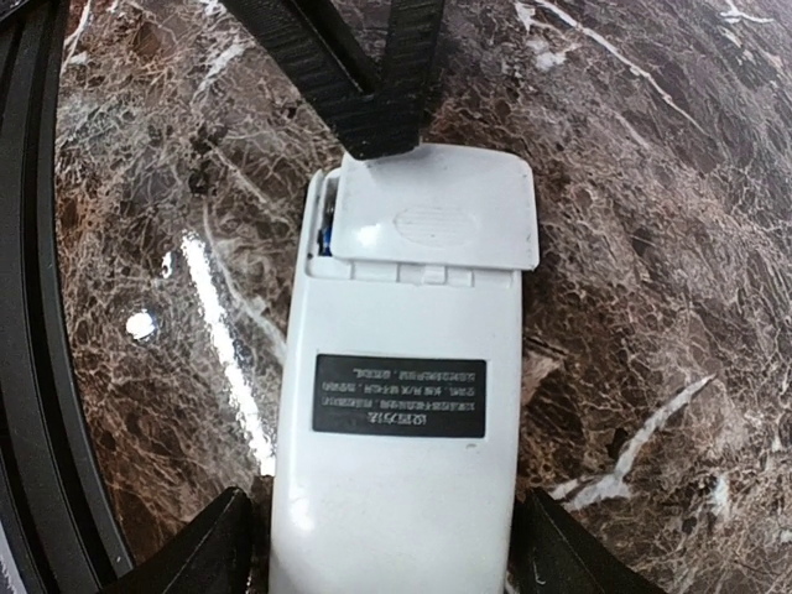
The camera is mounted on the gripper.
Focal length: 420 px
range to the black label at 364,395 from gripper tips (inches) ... 1.3
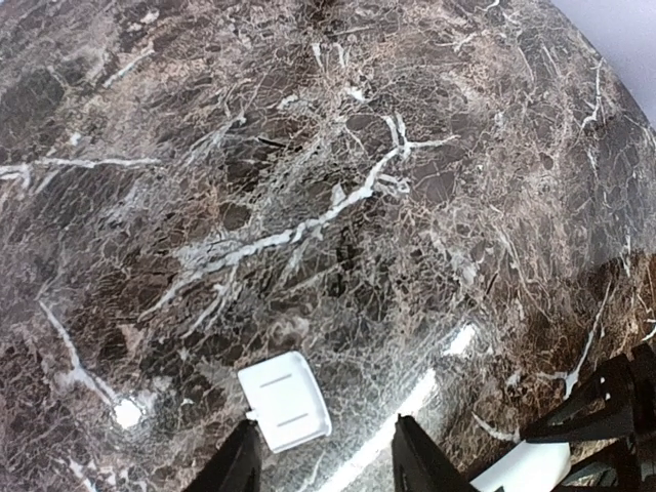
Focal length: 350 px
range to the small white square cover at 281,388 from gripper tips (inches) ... 3.3
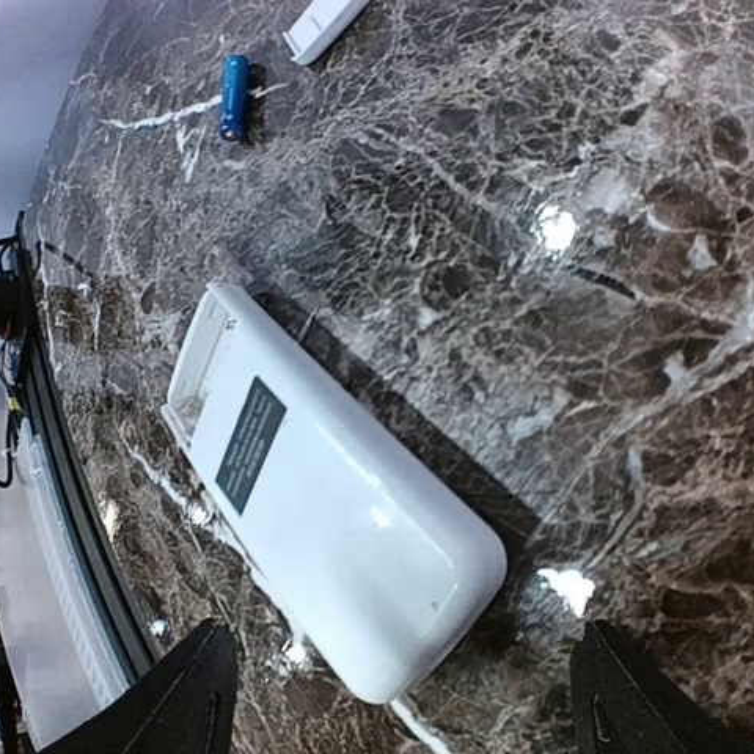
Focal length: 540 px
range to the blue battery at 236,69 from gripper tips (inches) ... 8.6
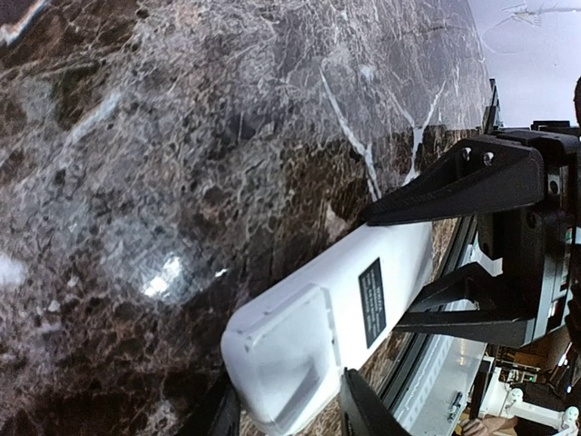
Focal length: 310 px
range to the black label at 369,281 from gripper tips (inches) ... 2.0
